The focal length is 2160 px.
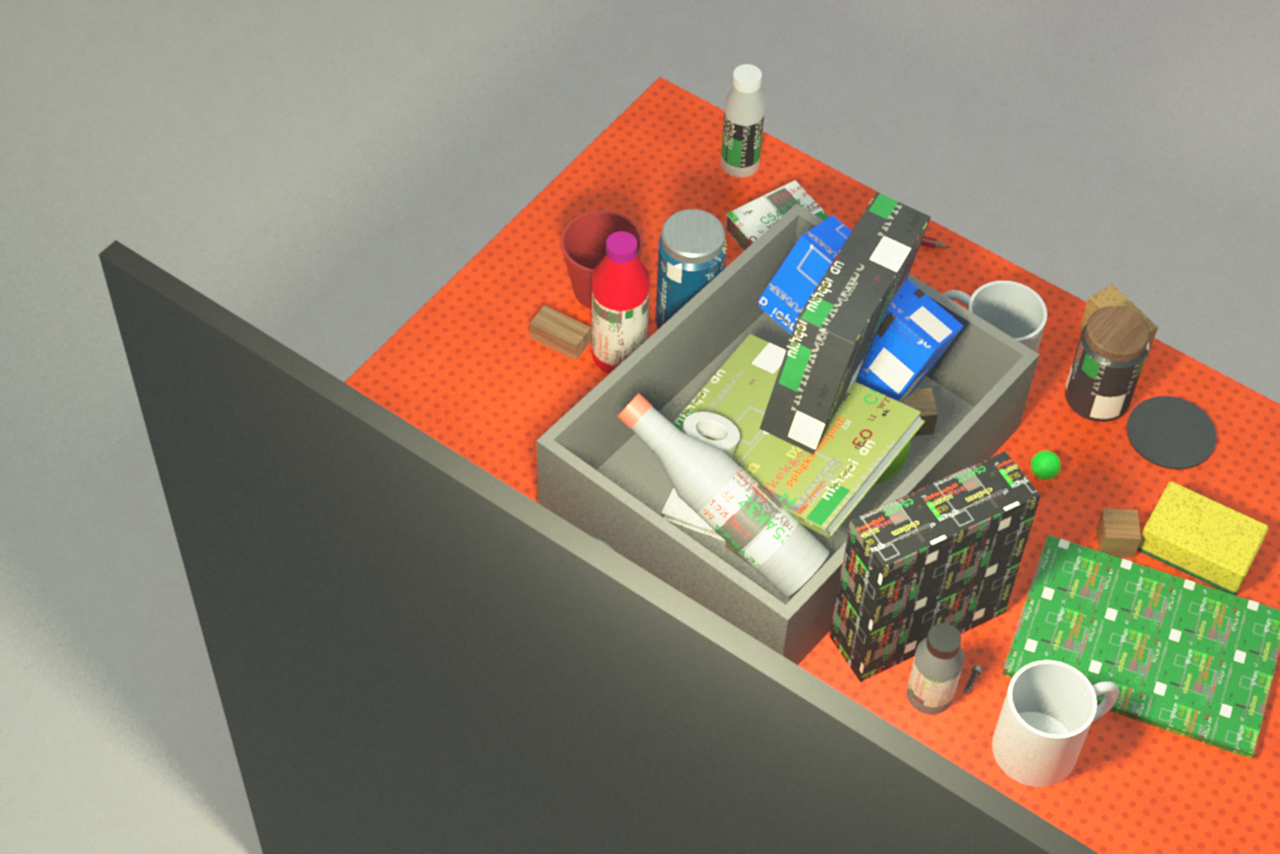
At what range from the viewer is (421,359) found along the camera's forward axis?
7.341 feet

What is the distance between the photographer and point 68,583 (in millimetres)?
2985

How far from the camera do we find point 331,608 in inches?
78.13

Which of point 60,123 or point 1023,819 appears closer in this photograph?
point 1023,819

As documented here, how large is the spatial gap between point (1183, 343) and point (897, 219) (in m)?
1.37

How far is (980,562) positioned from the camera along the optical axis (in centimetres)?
195.2

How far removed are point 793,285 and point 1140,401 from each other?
0.40 m

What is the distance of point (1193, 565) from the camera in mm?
2085

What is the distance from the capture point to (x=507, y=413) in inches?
86.56

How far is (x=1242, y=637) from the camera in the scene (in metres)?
2.05

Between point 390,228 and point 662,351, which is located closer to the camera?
point 662,351

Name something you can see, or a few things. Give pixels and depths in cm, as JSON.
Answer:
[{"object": "bottle", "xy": [619, 303], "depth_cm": 213.8}]

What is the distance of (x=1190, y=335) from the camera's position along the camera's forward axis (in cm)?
329.2

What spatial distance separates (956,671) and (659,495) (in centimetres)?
36.2

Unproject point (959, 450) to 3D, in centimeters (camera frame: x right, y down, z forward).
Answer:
(30.6, 2.3, 206.6)

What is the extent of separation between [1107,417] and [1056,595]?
0.23m

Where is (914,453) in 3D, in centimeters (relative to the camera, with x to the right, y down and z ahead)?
(27.7, 2.7, 217.6)

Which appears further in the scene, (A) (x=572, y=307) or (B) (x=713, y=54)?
(B) (x=713, y=54)
